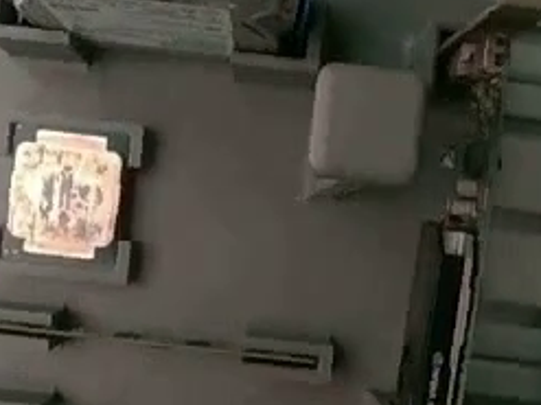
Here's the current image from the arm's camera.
Query: In a per-half count of items, which half's total, right or left, does the processor chip near (66,174) add to?
A. right
B. left
Result: B
Query: To tow the processor chip near (66,174) toward the nearer side edge of the picture, do you pull it right?
A. no
B. yes
Result: A
